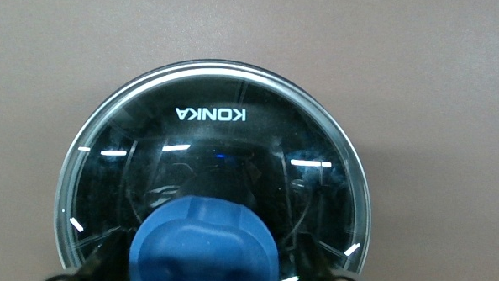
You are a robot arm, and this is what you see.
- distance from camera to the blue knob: 13.1 cm
